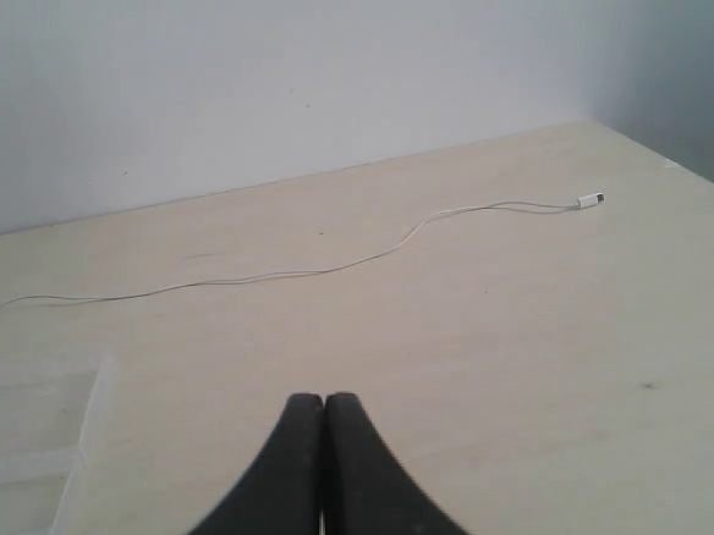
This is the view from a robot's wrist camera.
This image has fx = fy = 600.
How far off is the case at 16,420 from whoever took this picture?
=> The case at 16,420 sits 40.8cm from the camera.
left or right for the case at 16,420
=> The case at 16,420 is positioned to the gripper's left.
